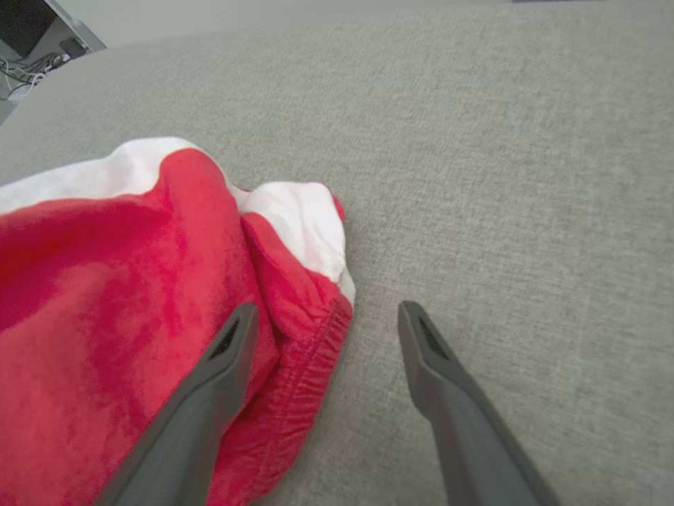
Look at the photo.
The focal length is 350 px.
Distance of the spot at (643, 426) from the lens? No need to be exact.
roughly 9 cm
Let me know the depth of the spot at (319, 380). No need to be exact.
roughly 11 cm
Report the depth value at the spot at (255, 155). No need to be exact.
roughly 19 cm
